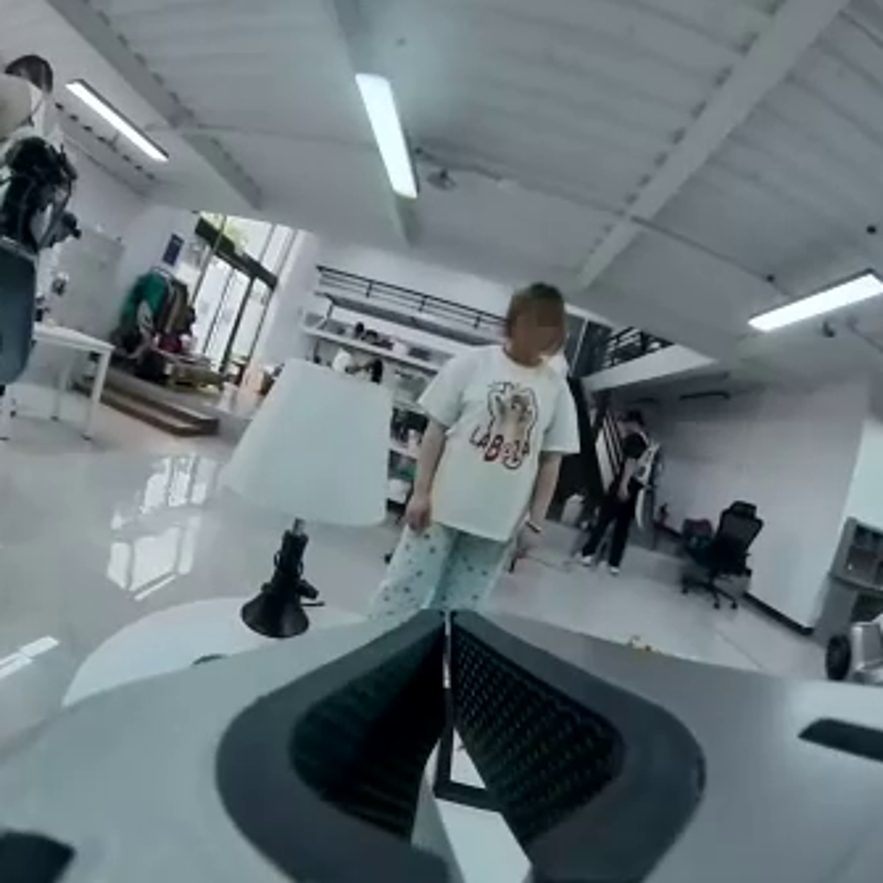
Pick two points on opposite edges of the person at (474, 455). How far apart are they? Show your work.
True size ≈ 47.9 cm
Edge pixels: (422, 442), (557, 476)
Size in pixels = √((557 - 422)² + (476 - 442)²) = 139 px
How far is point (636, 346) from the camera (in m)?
4.840
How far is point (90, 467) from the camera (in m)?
2.129
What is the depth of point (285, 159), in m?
3.183
